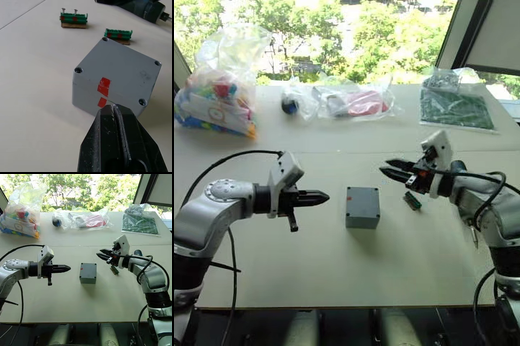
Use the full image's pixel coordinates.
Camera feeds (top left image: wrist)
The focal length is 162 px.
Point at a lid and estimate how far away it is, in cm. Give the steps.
Position in the image: (123, 67)
Edges: (84, 58), (152, 89)
Size in the image = √((152 - 84)² + (89 - 58)²) = 75 px
Actual size ≈ 7.8 cm
Distance from the camera = focal length · actual size / size in the image = 162 · 7.8 / 75 = 16.8 cm
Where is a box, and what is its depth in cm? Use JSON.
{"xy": [101, 96], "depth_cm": 16.5}
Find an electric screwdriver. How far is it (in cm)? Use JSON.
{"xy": [145, 9], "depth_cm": 32.8}
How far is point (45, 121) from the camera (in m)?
0.185
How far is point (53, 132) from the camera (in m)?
0.179
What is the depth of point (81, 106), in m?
0.194
